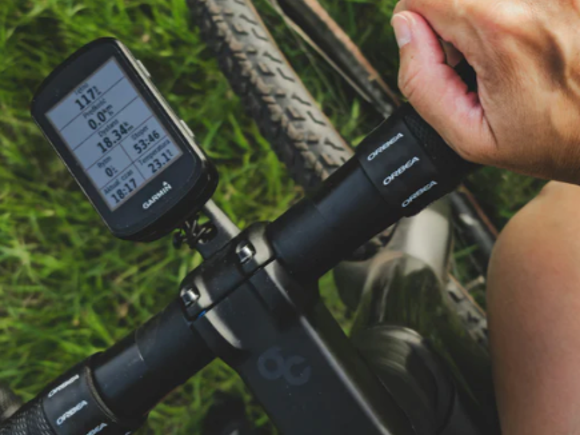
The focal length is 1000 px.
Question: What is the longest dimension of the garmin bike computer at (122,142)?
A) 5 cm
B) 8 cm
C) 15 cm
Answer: B

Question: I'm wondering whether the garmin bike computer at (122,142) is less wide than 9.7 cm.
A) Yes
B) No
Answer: A

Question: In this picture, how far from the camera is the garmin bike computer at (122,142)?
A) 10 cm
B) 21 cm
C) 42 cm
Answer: C

